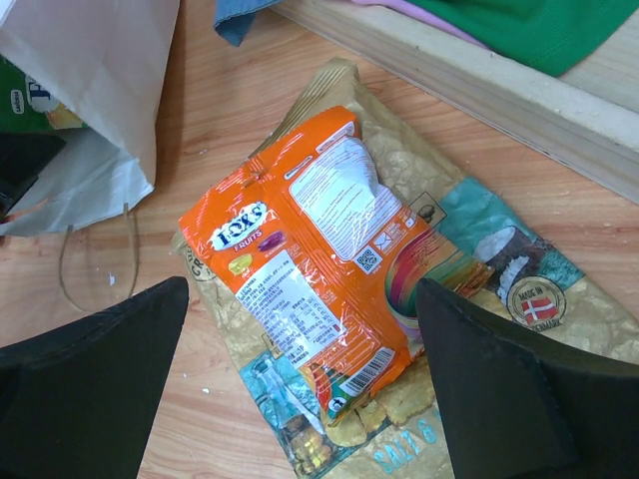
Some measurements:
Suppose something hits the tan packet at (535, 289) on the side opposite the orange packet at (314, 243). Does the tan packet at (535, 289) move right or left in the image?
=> left
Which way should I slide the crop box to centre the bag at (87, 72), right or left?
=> left
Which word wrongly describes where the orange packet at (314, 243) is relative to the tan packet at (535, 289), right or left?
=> right
